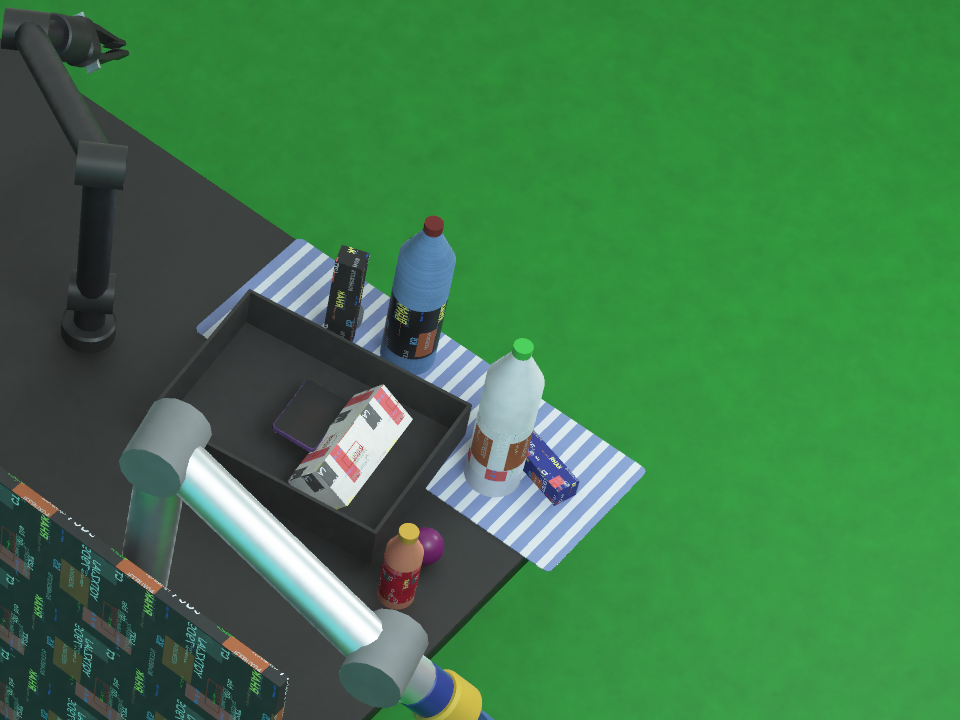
What's the z-distance of the box at pixel x=352, y=447 from the camera, in m? Return JSON.
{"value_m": 5.04}
What's the z-distance of the point at x=688, y=74 from the camera, in m? Return JSON.
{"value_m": 6.82}
What's the z-distance of the bottle at pixel x=401, y=568 from the camera, in m? Return JSON.
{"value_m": 4.90}
What's the z-distance of the point at x=247, y=333 from the camera, in m? Return JSON.
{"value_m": 5.26}
What's the z-distance of the phone at pixel x=309, y=415 from the camera, in m? Return JSON.
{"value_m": 5.11}
What's the z-distance of the point at x=369, y=189 from the camera, in m? Return JSON.
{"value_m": 6.49}
does the camera sit more than 9.5 meters from the point at x=711, y=19
Return JSON.
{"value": false}
